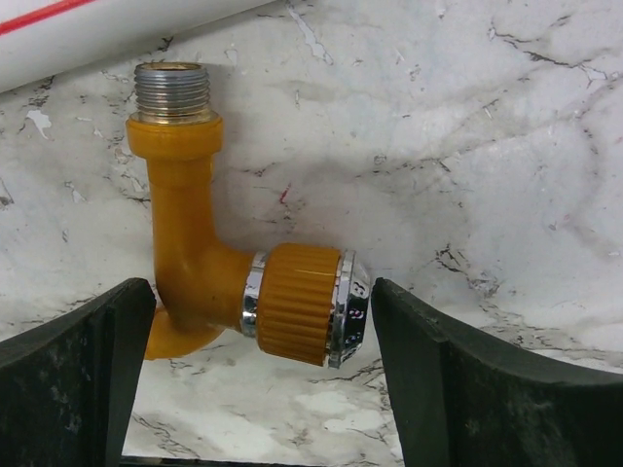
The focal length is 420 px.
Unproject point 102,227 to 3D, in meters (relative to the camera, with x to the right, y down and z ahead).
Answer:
(-0.077, -0.002, 0.149)

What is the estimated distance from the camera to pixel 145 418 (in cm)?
19.8

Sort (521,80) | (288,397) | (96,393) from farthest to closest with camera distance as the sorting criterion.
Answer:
(288,397), (521,80), (96,393)

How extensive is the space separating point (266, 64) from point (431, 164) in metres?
0.060

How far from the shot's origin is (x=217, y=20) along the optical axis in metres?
0.118

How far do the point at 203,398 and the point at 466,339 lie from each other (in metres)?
0.138

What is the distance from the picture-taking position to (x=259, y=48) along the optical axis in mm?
122

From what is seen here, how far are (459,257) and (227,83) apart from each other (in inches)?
3.90

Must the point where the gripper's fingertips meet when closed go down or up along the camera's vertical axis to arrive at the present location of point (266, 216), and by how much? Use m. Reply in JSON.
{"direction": "up", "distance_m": 0.026}

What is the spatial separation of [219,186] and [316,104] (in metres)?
0.042

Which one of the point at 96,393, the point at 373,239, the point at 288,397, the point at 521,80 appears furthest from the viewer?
the point at 288,397

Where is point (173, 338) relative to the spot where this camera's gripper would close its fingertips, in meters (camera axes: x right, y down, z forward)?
(-0.032, 0.018, 0.001)

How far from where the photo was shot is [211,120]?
0.117m

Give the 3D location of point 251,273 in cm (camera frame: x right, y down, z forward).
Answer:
(-1.9, 1.3, 13.1)

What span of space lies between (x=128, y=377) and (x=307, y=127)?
0.306ft

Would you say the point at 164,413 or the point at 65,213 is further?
the point at 164,413

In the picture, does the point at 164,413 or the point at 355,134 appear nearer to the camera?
the point at 355,134

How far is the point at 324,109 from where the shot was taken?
0.427ft

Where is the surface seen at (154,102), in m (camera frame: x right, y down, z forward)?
(-0.042, -0.035, 0.109)

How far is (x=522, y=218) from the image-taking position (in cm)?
14.7

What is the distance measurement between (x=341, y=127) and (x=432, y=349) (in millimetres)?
72

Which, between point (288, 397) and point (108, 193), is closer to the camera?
point (108, 193)

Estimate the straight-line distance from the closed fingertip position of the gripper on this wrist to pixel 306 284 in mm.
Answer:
28

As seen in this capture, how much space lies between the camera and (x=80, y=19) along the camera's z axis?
99 mm

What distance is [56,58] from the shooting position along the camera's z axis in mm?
108

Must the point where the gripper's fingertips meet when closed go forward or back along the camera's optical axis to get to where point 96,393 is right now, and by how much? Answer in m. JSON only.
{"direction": "back", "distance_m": 0.050}

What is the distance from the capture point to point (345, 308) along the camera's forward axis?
125mm
